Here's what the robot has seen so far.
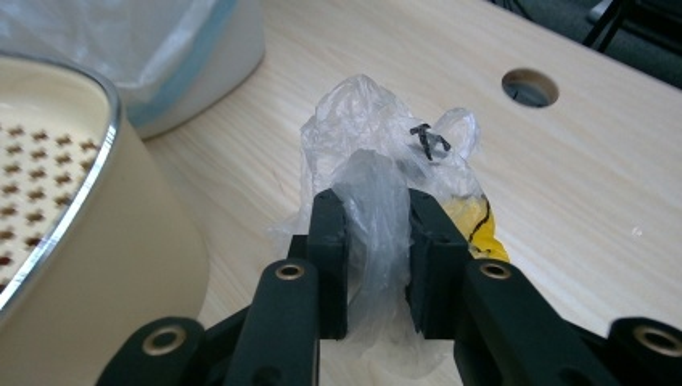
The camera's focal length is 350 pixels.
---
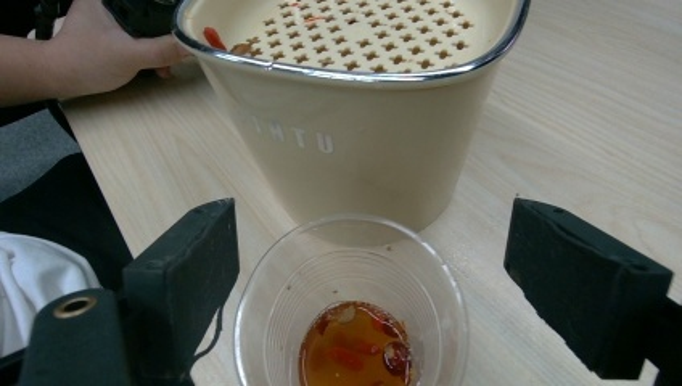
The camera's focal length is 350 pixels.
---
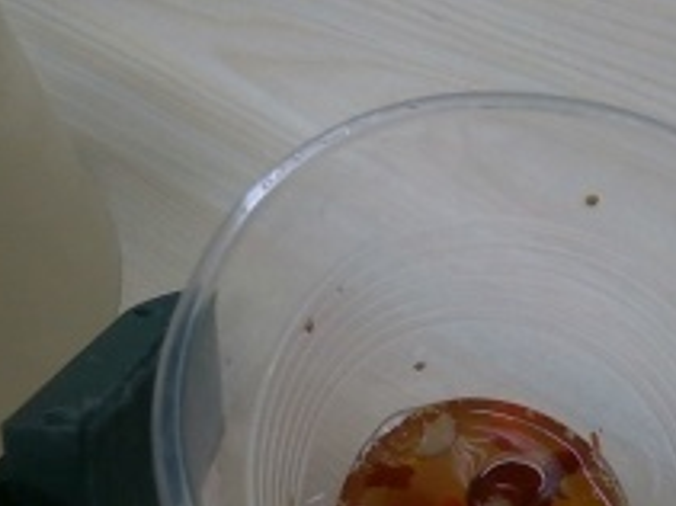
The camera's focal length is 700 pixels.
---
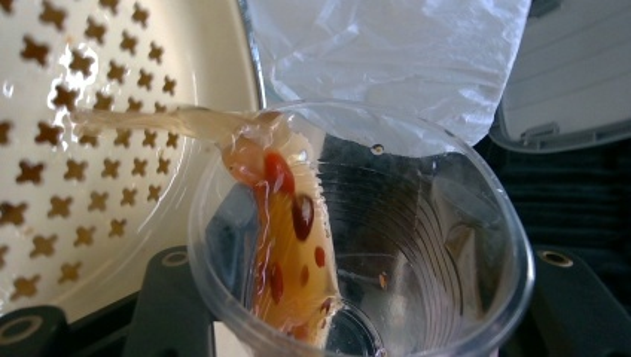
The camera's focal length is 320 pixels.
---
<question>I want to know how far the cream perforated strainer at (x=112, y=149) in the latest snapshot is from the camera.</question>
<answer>10.8 centimetres</answer>
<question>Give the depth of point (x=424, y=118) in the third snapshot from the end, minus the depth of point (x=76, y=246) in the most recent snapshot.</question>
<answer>3.1 centimetres</answer>
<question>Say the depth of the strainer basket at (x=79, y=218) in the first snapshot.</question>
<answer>12.3 centimetres</answer>
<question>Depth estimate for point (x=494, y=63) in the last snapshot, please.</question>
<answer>20.4 centimetres</answer>
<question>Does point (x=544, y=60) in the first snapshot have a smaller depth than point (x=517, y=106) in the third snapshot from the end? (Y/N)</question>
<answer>N</answer>
